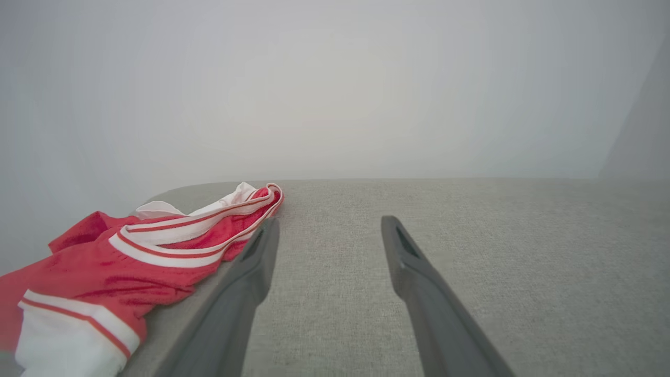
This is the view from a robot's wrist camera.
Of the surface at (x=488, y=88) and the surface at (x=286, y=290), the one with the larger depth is the surface at (x=488, y=88).
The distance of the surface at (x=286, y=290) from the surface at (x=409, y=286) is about 198 mm.
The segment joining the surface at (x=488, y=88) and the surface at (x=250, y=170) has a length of 538 mm.
